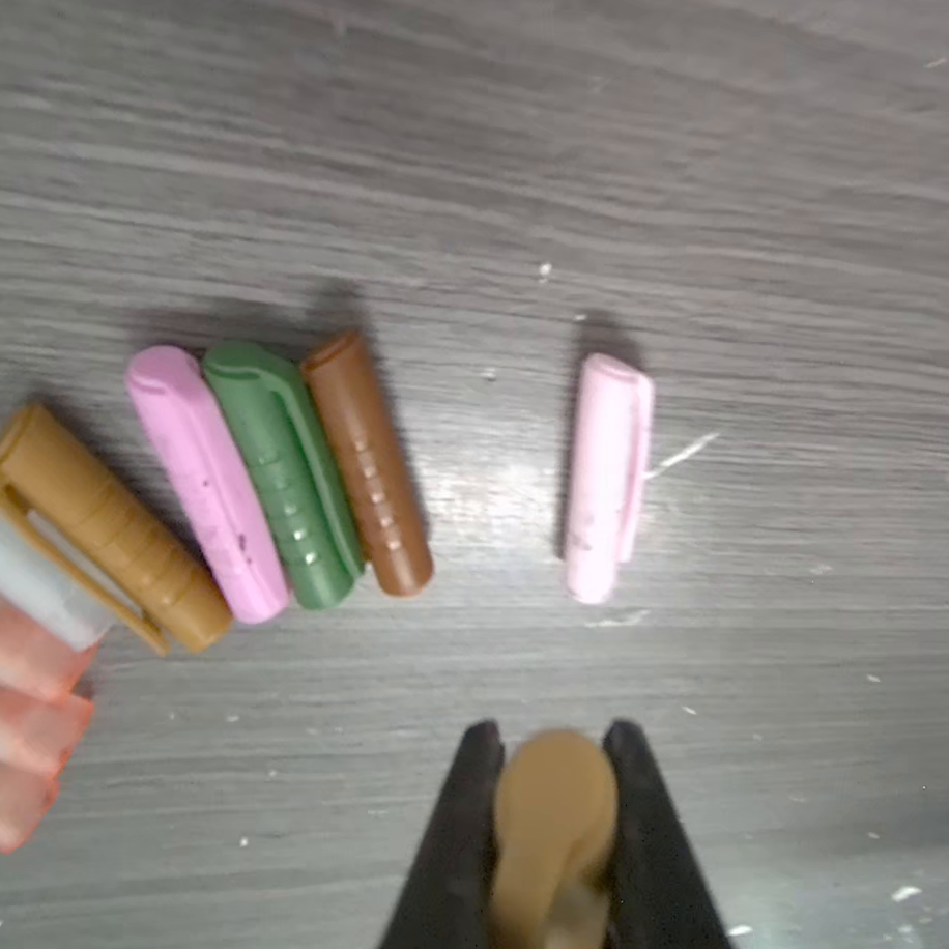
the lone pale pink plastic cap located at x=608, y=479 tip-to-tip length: 0.058 meters
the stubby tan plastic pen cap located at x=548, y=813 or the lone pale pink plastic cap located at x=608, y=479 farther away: The lone pale pink plastic cap
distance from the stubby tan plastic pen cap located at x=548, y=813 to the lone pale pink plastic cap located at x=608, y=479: 0.087 meters
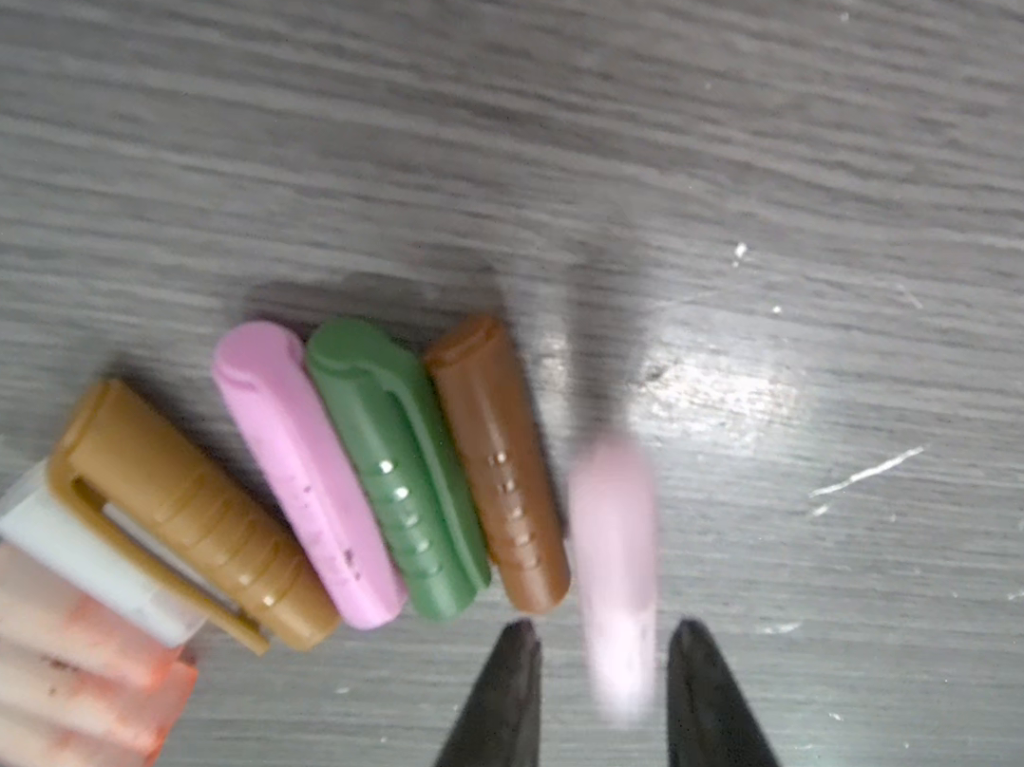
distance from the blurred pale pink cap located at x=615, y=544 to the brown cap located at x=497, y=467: 0.031 meters
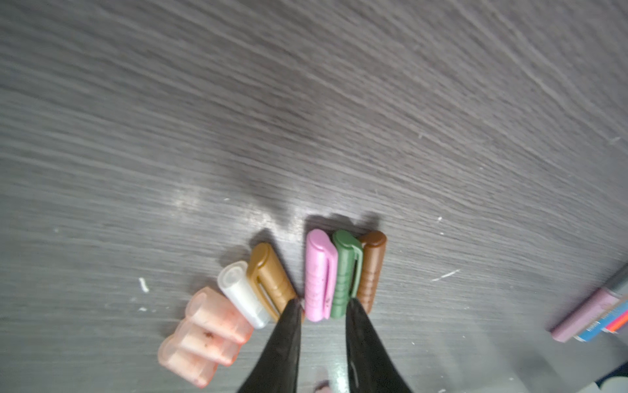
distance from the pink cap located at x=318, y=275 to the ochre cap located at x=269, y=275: 0.025 meters
